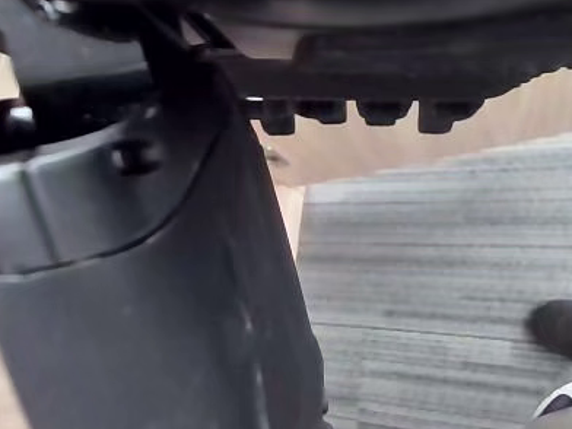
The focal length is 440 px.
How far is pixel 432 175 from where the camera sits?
2.048 feet

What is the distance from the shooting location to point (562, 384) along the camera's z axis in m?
0.209

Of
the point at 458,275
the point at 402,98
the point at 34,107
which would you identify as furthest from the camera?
the point at 458,275

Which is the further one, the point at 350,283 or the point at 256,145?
the point at 350,283

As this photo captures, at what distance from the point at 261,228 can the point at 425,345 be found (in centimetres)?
56.0

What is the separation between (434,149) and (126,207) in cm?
58.5

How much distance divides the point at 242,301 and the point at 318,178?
611 millimetres

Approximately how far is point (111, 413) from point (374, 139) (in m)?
0.519

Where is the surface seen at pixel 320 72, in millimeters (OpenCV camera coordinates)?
(6, -24, 73)

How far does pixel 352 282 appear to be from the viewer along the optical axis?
2.084 ft

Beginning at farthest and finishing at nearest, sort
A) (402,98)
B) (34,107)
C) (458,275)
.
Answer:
(458,275) > (402,98) > (34,107)

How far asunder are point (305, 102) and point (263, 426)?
61mm

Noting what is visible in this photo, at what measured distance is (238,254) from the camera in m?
0.065

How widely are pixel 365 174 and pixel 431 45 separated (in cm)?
61.2

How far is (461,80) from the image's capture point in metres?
0.072

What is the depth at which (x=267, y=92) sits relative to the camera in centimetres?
8.3

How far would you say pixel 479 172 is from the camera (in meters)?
0.597

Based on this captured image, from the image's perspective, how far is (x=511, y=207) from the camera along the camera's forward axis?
567 mm

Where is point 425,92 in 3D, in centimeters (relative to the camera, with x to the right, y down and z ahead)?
(2.5, -2.2, 7.9)

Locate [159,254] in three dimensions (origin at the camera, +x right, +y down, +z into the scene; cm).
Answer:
(-1.6, 0.5, 5.7)

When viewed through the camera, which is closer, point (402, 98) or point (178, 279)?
point (178, 279)

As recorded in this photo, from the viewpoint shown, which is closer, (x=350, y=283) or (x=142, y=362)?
(x=142, y=362)

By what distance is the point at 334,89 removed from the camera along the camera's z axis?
0.080 meters
